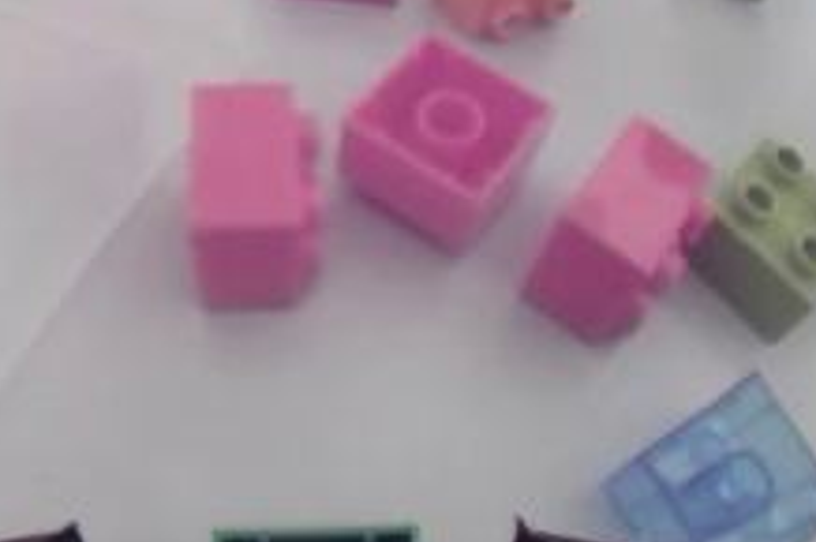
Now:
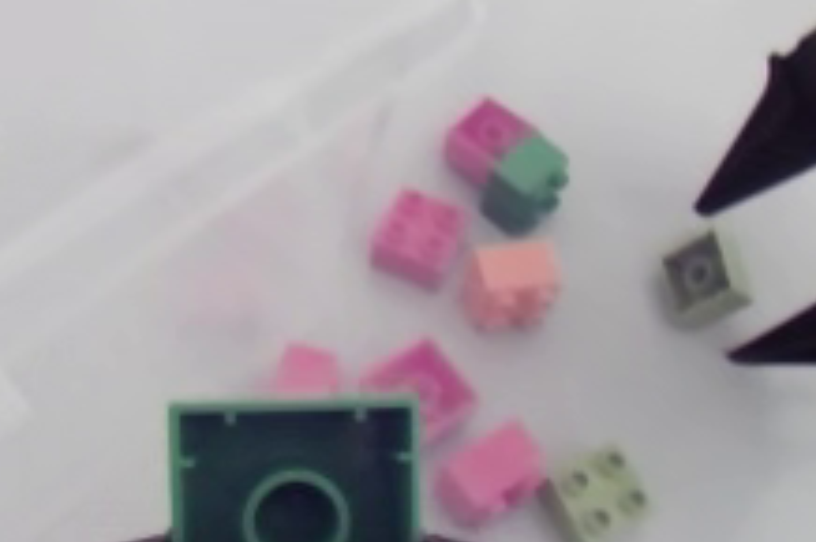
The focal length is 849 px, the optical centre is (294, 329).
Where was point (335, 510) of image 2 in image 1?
moved
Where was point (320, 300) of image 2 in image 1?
[215, 53]
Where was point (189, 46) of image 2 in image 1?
out of view
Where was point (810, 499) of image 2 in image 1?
out of view
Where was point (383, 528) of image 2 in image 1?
on the gripper
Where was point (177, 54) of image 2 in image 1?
out of view
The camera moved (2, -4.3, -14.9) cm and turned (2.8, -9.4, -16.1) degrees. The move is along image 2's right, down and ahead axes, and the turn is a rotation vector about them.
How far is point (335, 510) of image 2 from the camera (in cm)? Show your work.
Match in image 1: it moved, so can't triangulate
Estimated depth ≈ 10.2 cm
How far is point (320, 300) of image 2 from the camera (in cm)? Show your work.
Match in image 1: (215, 53)
Lens distortion: too large to triangulate
Estimated depth ≈ 34.5 cm
